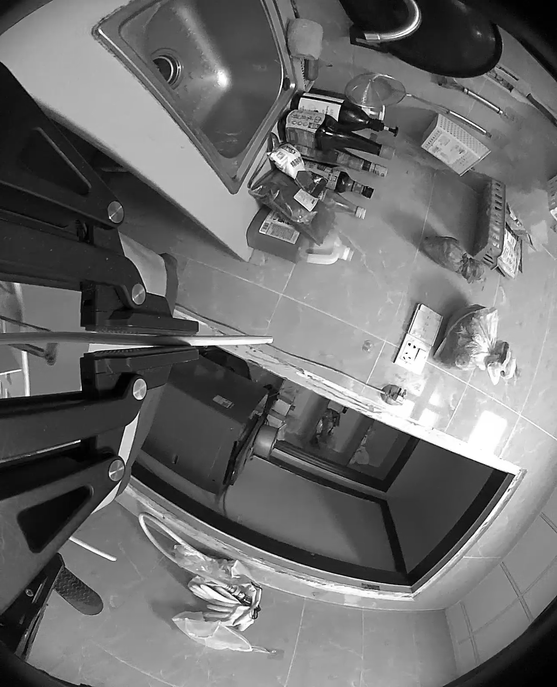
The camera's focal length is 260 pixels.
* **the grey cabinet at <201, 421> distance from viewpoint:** 44.8 inches
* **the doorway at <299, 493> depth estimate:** 59.5 inches
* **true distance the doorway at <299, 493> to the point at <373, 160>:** 70.4 inches
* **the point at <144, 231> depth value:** 30.2 inches
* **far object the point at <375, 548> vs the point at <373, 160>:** the point at <375, 548>
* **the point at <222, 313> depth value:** 28.4 inches
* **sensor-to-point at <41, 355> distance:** 8.3 inches
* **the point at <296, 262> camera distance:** 24.0 inches
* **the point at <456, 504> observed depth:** 42.8 inches
